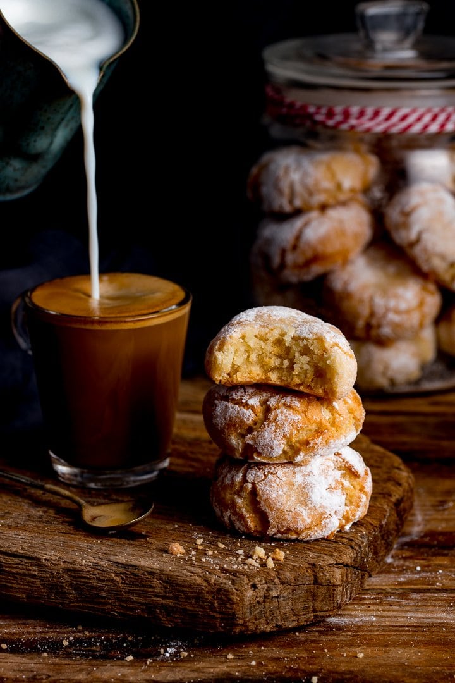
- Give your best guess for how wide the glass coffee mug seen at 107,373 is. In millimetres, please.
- Approximately 53 millimetres.
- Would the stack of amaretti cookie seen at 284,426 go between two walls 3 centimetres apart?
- Nope
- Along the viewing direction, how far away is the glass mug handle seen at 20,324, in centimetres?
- About 54.5 centimetres.
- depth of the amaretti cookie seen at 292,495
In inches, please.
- It's about 17.7 inches away.
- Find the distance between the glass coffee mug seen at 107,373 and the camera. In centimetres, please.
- 49.0 centimetres from the camera.
